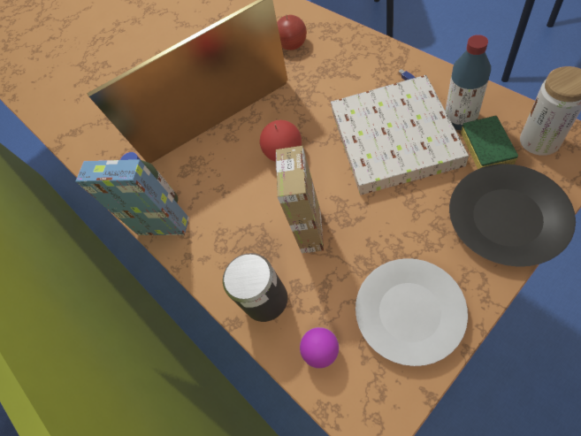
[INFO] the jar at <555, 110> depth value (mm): 616
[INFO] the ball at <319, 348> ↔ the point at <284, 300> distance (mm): 105
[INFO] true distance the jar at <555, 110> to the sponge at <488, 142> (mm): 118
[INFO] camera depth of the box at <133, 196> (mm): 667
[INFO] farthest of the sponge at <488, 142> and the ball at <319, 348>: sponge
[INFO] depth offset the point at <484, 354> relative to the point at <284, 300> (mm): 554
